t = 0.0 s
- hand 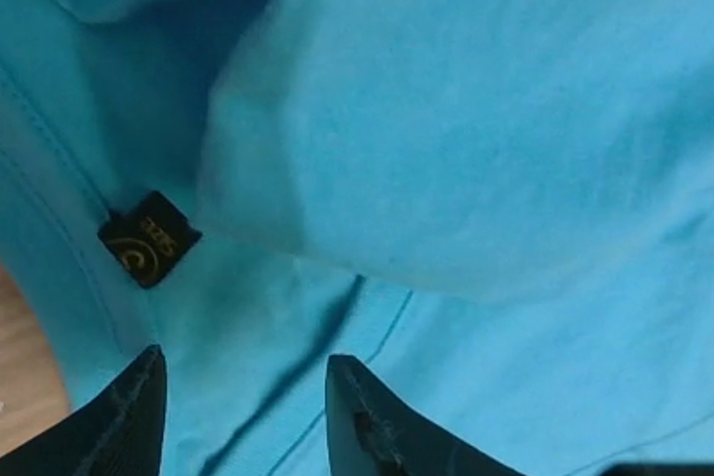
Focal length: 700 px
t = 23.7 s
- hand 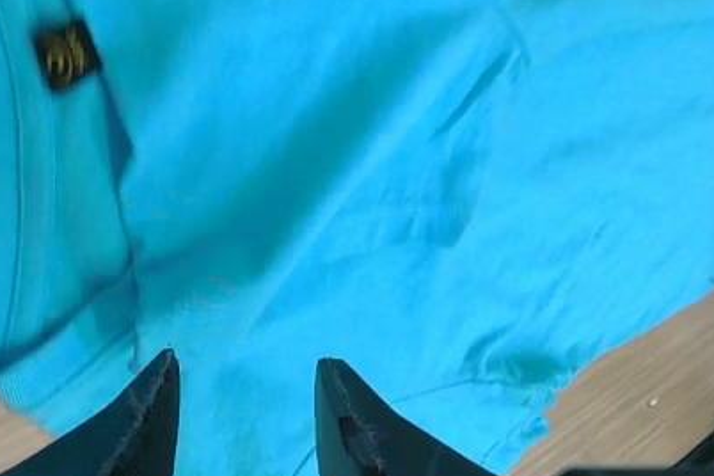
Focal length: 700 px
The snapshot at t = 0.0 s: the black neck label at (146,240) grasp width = 15 mm
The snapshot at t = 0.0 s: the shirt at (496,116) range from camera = 127 mm
